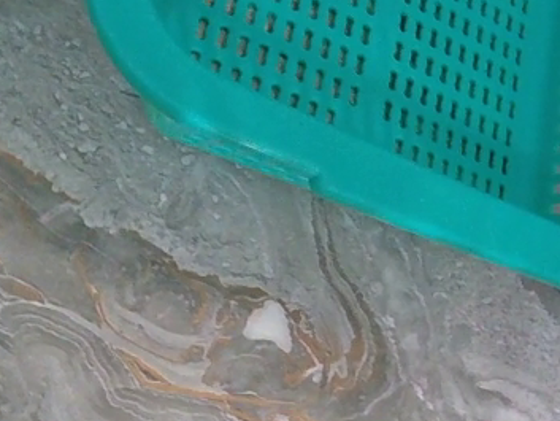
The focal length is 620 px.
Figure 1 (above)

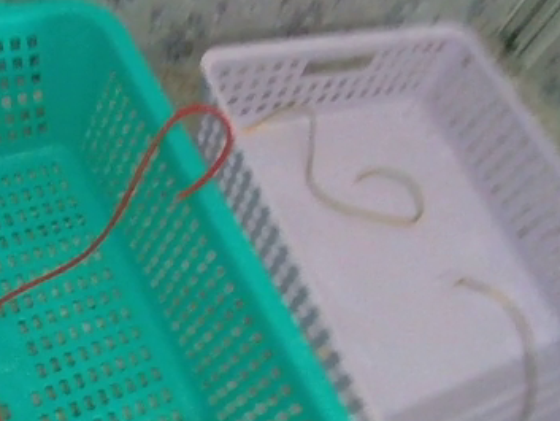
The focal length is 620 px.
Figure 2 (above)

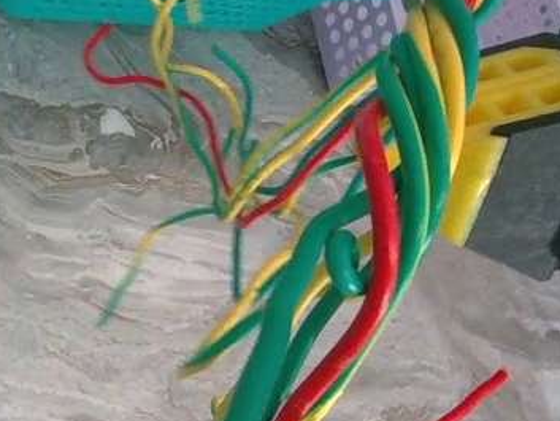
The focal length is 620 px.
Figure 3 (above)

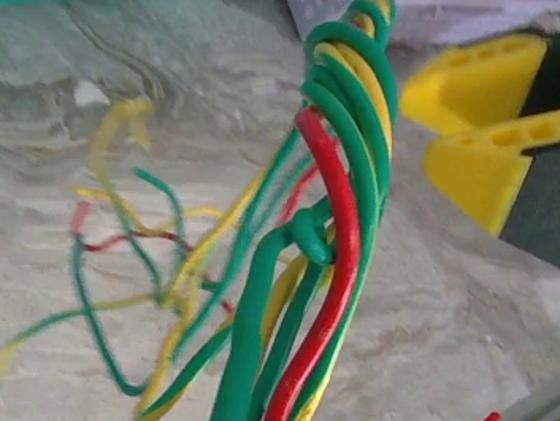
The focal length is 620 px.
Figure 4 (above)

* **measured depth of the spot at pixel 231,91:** 44.1 centimeters.
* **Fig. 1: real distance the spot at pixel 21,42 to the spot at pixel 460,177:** 19.8 centimeters.
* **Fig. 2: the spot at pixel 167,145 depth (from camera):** 36.1 centimeters.
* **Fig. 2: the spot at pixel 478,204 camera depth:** 55.8 centimeters.
